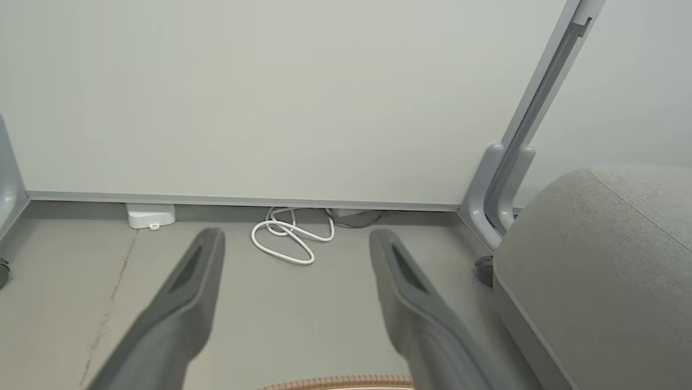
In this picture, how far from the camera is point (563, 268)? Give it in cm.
Depth: 54.2 centimeters.
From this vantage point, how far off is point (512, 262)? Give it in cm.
Roughly 63.9 centimeters.
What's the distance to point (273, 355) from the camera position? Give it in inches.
That's 22.6 inches.
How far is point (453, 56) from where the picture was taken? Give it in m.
0.708 meters, roughly.
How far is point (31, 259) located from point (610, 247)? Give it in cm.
About 88.4 centimeters.
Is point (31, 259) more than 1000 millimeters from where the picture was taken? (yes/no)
no
